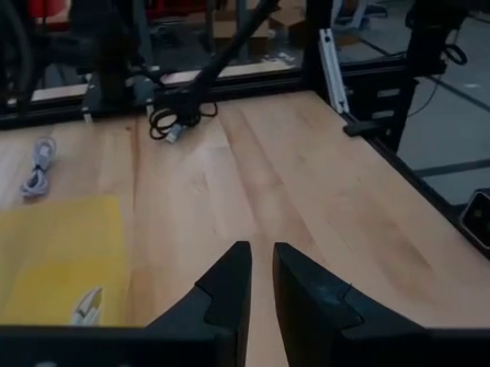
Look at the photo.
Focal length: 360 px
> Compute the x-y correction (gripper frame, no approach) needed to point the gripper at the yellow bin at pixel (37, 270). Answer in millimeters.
left: 208, down: 130
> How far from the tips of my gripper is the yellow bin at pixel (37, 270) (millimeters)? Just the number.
324
